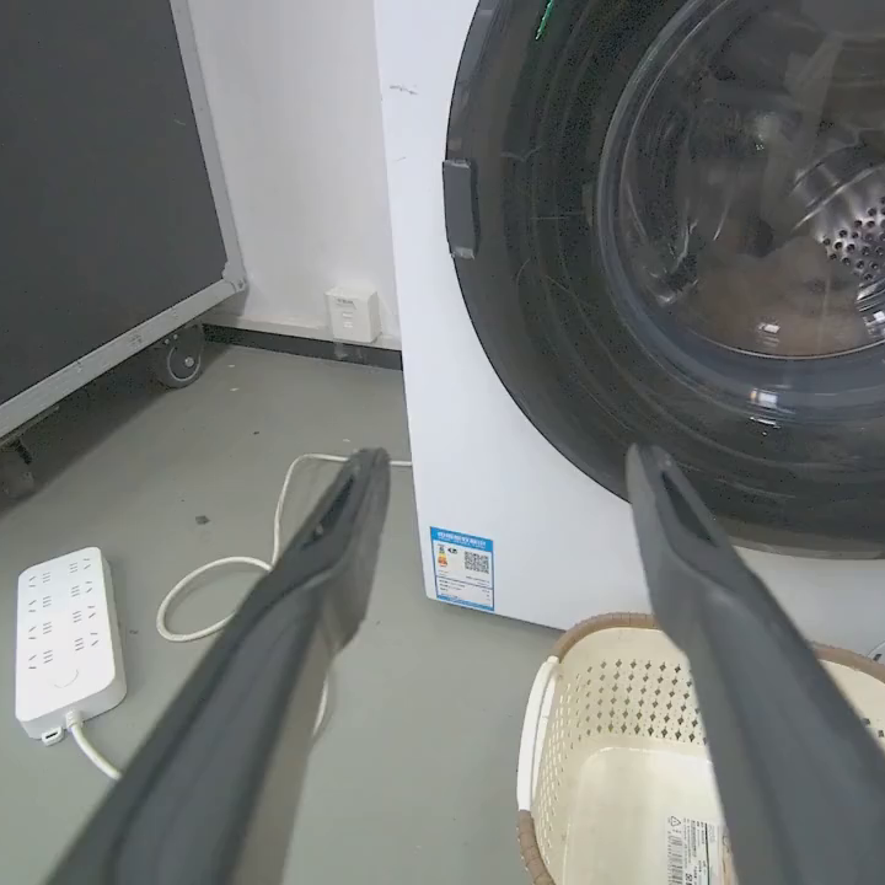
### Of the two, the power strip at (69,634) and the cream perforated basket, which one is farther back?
power strip

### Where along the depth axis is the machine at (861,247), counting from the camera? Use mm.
417

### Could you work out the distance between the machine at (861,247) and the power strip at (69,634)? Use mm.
855

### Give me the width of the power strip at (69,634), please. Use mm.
111

